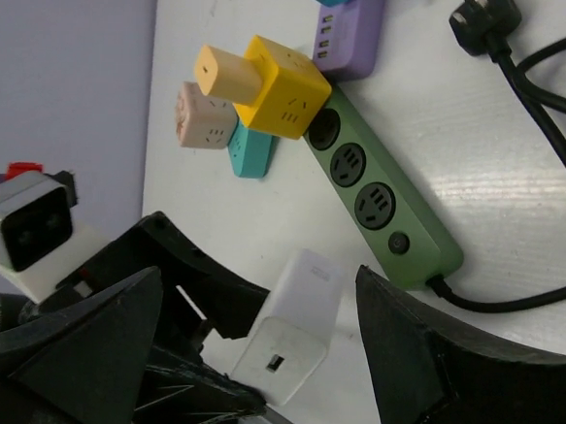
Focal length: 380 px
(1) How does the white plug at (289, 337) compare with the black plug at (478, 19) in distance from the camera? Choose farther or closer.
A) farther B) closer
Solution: B) closer
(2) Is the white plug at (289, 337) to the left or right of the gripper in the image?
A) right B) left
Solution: A) right
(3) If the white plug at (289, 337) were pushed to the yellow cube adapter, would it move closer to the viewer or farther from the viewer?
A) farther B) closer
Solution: A) farther
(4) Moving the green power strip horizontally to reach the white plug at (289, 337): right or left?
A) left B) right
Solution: A) left
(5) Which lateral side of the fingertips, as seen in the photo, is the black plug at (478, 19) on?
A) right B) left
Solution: A) right
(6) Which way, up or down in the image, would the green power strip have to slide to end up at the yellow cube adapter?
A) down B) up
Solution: B) up
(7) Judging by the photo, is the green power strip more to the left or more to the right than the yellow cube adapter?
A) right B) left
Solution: A) right
